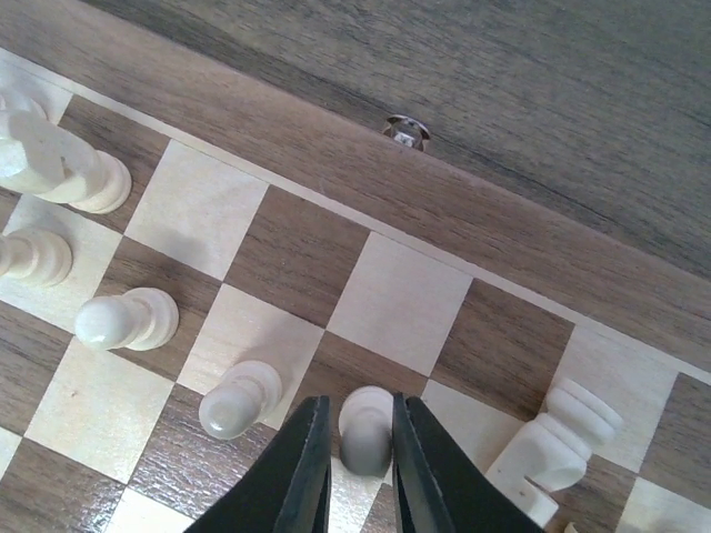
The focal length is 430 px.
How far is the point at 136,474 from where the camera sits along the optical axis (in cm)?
11.4

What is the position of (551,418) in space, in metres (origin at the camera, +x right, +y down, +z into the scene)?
(0.049, 0.037, 0.106)

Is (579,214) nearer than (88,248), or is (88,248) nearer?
(88,248)

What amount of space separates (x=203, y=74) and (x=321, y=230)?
0.182 feet

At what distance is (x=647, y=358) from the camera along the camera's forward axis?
0.12m

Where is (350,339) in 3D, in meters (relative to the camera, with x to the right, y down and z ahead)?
(-0.001, 0.020, 0.117)

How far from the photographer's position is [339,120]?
0.395ft

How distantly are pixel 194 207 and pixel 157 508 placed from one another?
8.1 centimetres

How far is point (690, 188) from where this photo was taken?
5.69 inches

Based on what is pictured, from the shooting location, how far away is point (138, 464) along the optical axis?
0.375ft

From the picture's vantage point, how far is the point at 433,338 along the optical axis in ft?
0.38

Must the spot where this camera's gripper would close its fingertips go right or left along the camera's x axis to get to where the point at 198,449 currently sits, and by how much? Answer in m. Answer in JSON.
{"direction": "left", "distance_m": 0.043}

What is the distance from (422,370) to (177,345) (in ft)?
0.22

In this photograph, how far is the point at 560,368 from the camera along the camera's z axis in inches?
4.58

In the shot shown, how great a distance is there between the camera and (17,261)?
10.1 centimetres

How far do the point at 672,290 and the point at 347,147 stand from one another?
0.321 ft

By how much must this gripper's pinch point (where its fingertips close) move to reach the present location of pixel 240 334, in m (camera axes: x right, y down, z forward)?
(-0.032, -0.016, 0.022)

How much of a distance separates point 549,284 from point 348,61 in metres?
0.10

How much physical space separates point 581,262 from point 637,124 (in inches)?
2.53

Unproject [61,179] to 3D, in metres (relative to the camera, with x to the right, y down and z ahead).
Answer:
(-0.063, -0.019, 0.093)

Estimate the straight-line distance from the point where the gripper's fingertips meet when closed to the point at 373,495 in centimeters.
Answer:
3.3

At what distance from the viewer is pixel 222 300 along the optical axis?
0.12 metres

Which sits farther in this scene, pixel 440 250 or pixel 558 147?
pixel 558 147

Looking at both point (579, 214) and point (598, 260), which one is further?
point (579, 214)

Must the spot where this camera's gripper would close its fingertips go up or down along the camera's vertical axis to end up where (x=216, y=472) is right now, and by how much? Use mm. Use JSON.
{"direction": "down", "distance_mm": 20}
